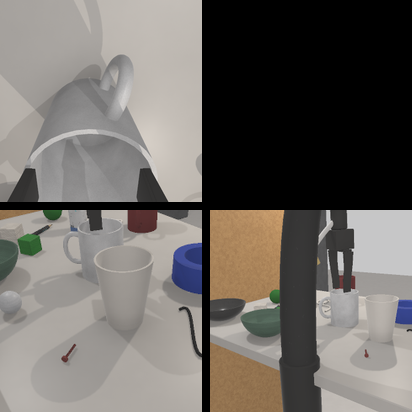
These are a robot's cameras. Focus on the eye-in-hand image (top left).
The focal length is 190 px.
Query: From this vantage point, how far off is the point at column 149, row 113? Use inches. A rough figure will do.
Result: Close to 9 inches.
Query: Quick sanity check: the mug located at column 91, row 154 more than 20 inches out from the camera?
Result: No.
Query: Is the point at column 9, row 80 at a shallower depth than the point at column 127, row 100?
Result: No.
